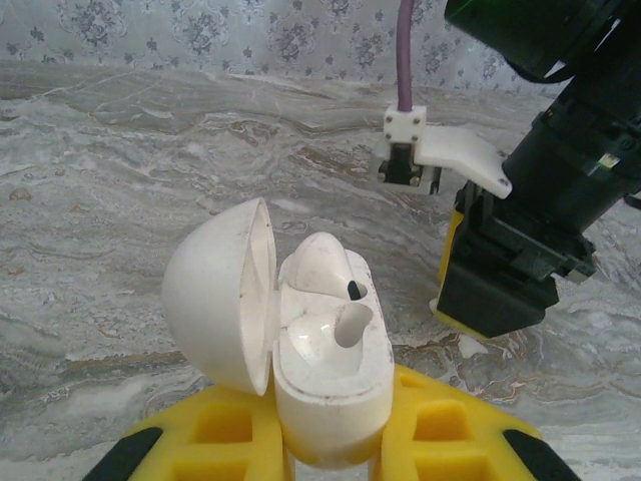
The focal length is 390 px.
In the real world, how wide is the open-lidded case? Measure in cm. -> Roughly 4.5 centimetres
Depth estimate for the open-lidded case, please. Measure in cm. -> Roughly 7.1 centimetres
